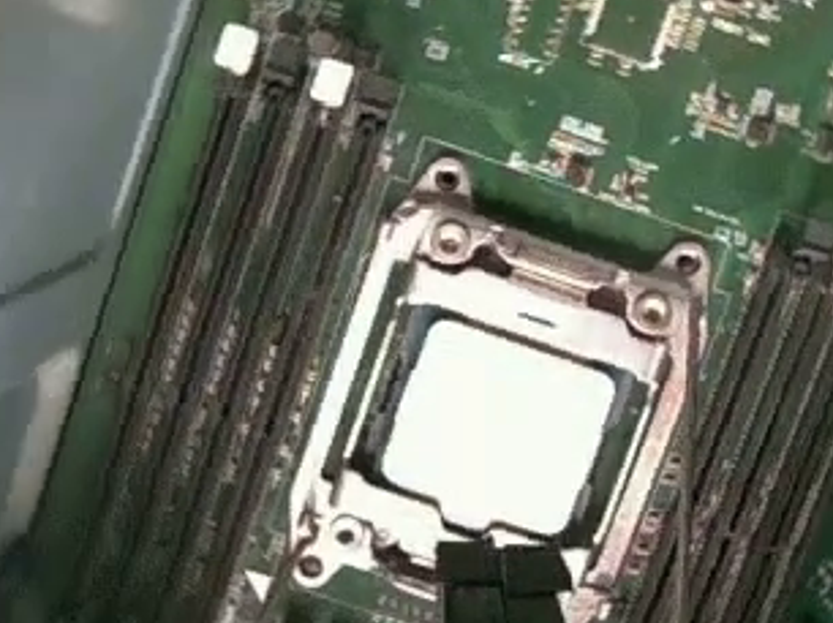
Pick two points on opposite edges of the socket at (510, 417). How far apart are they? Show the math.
True size ~ 7.8 cm
Edges: (335, 355), (660, 471)
Size in the image = sqrt((660 - 335)**2 + (471 - 355)**2) = 345 px
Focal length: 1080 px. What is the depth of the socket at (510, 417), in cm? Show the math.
Distance = focal length * true size / size in the image = 1080 * 7.8 / 345 = 24.4 cm
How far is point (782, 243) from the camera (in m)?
0.238
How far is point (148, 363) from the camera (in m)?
0.239
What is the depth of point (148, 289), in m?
0.244
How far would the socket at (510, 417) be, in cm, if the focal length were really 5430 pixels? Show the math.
Distance = focal length * true size / size in the image = 5430 * 7.8 / 345 = 122.8 cm
